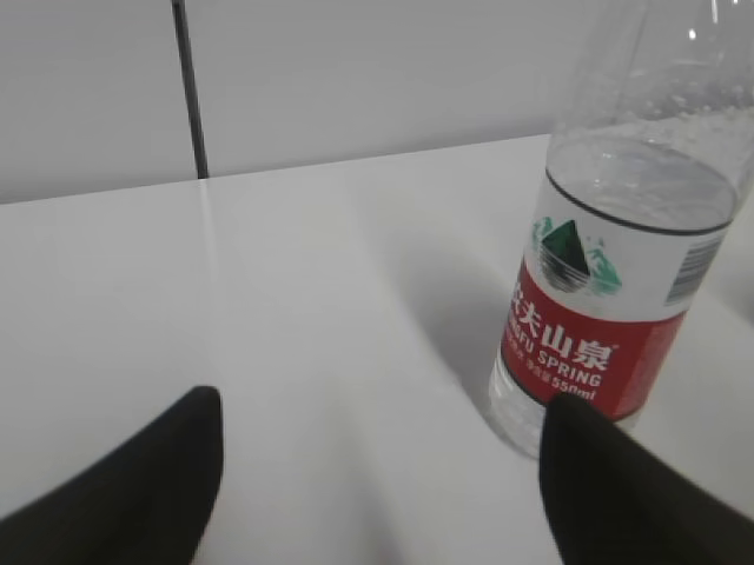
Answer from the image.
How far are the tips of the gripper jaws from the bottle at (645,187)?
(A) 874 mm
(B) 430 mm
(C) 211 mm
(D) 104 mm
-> (D) 104 mm
